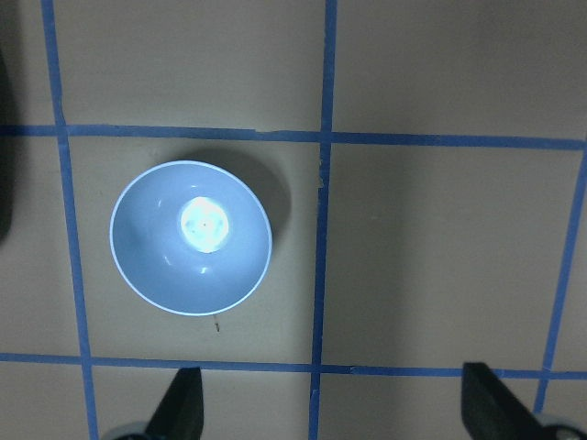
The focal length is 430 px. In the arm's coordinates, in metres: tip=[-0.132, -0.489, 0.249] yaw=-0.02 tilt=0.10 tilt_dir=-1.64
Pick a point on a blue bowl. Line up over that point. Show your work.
Blue bowl: at (190, 229)
Going straight down, the gripper lands at: (311, 225)
Offset right in the picture ≈ -0.117 m
Offset up in the picture ≈ -0.001 m
Picture right, in the arm's axes = (cos(yaw), sin(yaw)) = (cos(-0.02), sin(-0.02)) = (1.000, -0.020)
Picture up, in the arm's axes = (-sin(yaw), cos(yaw)) = (0.020, 1.000)
Move = offset right × picture right + offset up × picture up = -0.117 × (1.000, -0.020) + (-0.001) × (0.020, 1.000) = (-0.117, 0.001) m
Goal = tip + move = (-0.132, -0.489) + (-0.117, 0.001) = (-0.249, -0.488) m
Distance to move = √((-0.117)² + 0.001²) = 0.117 m
Already lined up (within 0.02 m)? 0.117 ≥ 0.02, so no
